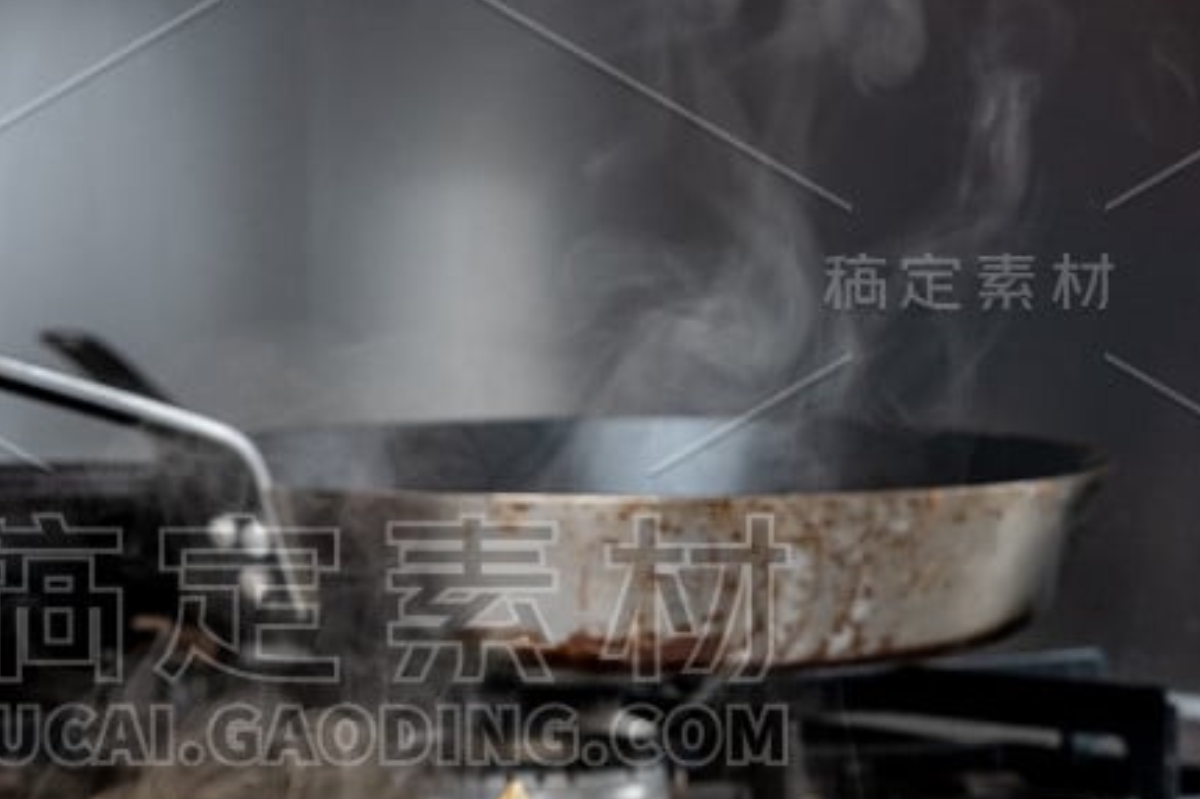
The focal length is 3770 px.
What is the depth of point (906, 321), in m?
1.063
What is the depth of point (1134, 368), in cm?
108.2
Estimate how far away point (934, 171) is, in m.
1.111
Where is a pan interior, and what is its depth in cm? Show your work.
Pixel: (661, 460)
Opposite edges: (260, 444), (1087, 460)
Span in the image = √((1087 − 260)² + (460 − 444)²) = 827 px
True span ≈ 21.7 cm
Depth = focal length × true span / span in the image = 3770 × 21.7 / 827 = 98.9 cm
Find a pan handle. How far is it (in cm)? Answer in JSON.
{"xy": [6, 382], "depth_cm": 81.6}
